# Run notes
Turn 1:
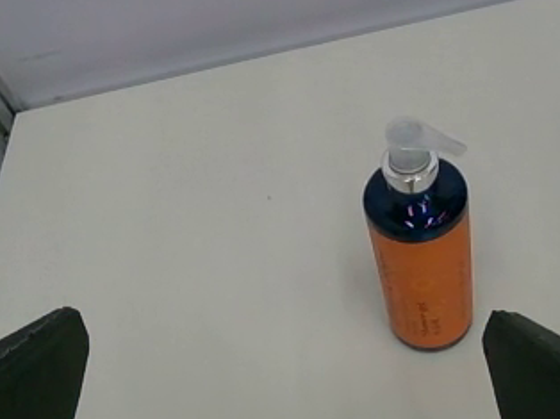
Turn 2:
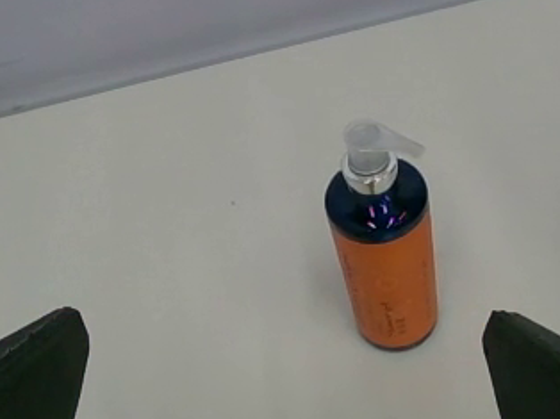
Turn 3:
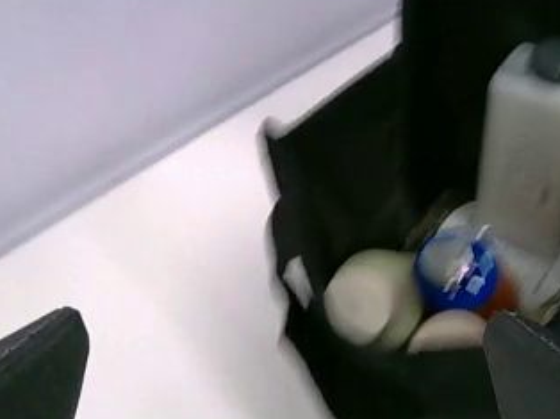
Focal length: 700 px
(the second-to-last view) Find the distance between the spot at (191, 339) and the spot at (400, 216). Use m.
0.205m
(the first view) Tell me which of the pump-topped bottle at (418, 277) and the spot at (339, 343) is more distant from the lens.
the spot at (339, 343)
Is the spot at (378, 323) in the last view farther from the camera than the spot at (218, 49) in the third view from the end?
no
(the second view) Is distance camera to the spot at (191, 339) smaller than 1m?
yes
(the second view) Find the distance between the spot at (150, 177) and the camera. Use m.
0.610m
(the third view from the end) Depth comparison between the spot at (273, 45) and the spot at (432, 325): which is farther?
the spot at (273, 45)
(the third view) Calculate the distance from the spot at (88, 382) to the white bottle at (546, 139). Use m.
0.429m
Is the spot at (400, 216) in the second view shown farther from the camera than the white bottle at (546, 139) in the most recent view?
no
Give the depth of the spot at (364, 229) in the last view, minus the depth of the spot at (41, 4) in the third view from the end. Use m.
-0.163m
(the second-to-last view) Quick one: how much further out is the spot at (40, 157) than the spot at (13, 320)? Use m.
0.119m
